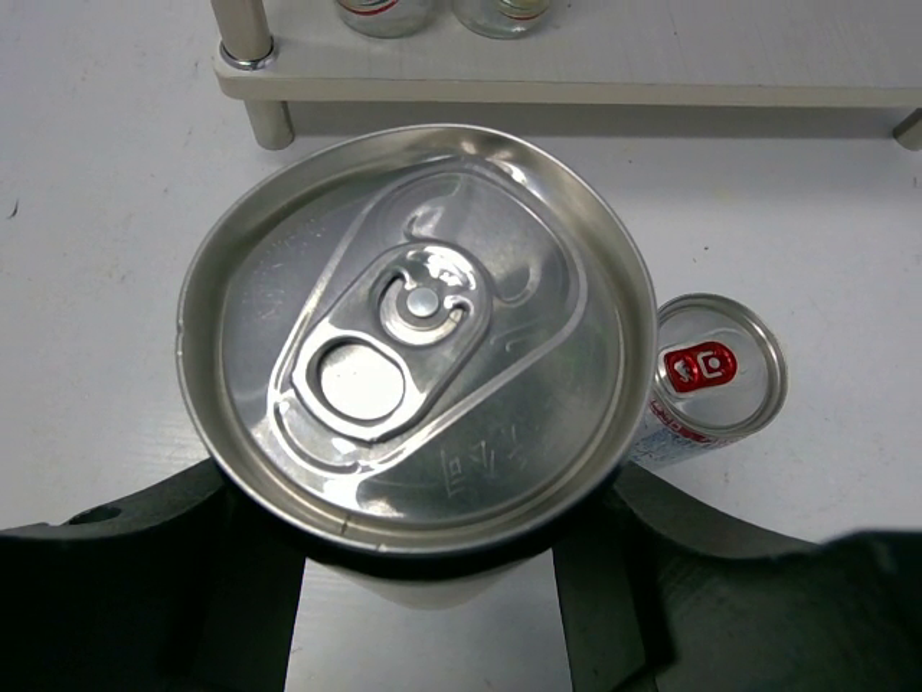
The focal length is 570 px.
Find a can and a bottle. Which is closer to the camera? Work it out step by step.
Can: pixel (418, 338), depth ≈ 10.0 cm
Bottle: pixel (487, 25), depth ≈ 31.1 cm
Depths: 10.0 < 31.1
Closer: can
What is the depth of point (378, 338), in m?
0.101
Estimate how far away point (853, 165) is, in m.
0.401
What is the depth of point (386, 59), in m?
0.305
